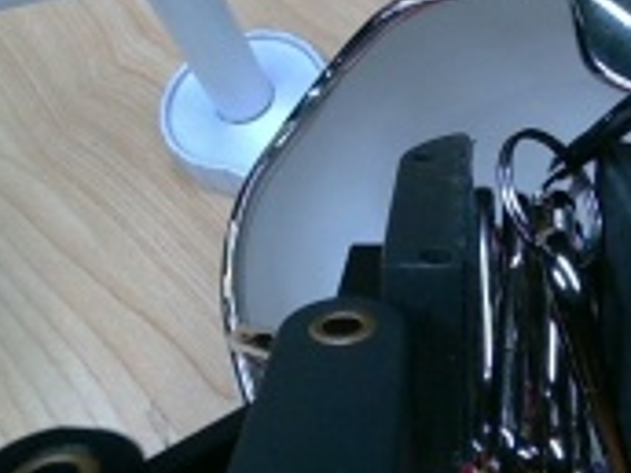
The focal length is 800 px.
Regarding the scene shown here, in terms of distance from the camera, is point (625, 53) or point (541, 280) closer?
point (541, 280)

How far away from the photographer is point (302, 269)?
6.87 inches

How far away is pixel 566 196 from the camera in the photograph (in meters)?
0.096

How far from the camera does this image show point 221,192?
0.903 feet

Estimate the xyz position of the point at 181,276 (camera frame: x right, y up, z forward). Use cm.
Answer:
(-4.1, -1.2, 26.7)

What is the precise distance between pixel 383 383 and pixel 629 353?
0.101ft

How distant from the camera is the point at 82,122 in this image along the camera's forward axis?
1.022 feet

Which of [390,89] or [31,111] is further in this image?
[31,111]

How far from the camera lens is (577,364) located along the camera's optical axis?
0.086m

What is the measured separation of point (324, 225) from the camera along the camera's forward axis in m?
0.179

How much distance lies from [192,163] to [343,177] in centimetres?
9.8

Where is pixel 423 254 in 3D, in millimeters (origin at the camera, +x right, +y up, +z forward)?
(11, -2, 80)

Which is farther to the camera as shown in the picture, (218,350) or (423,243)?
(218,350)

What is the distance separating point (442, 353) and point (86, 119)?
25.7 cm

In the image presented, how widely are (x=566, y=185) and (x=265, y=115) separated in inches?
7.10

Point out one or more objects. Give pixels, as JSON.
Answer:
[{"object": "metal rings", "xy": [544, 342]}]

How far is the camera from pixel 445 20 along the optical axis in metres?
0.154

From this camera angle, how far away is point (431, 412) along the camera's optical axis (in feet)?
0.264
